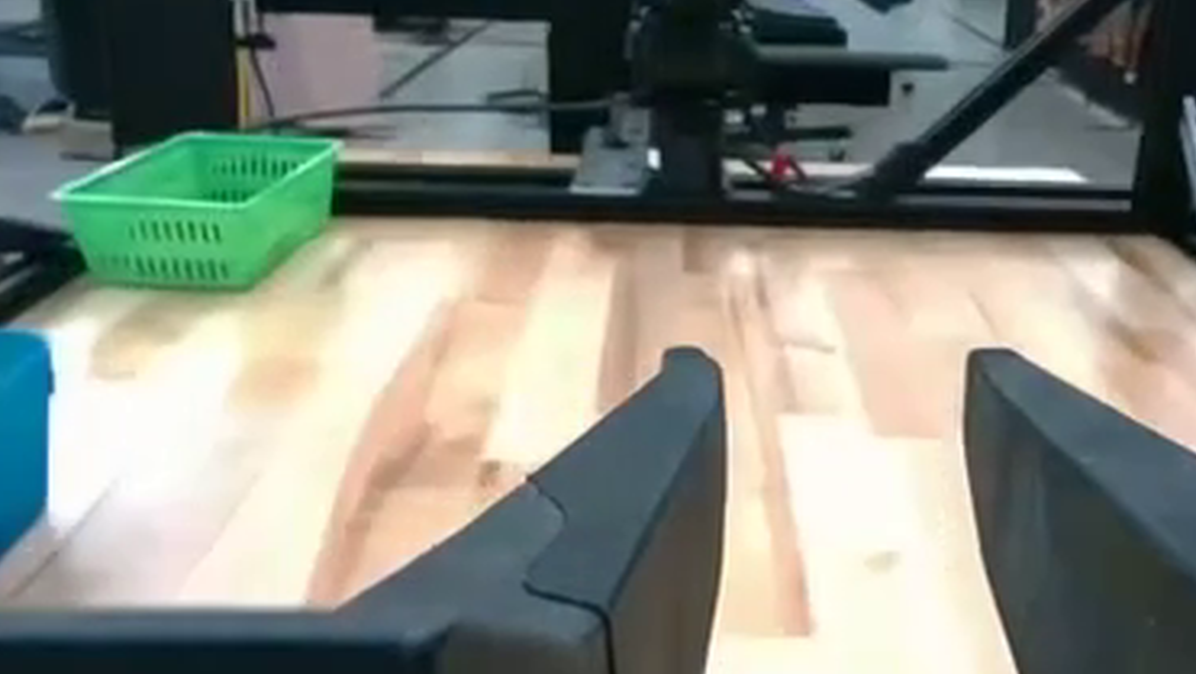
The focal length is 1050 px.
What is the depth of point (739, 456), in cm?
46.2
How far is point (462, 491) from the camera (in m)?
0.424
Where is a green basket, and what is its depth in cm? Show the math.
Location: (188, 217)
Edges: (66, 211), (330, 211)
Size in the image = 330 - 66 = 264 px
Actual size: about 15.4 cm
Depth = focal length * actual size / size in the image = 1050 * 15.4 / 264 = 61.2 cm
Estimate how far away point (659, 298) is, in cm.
62.6
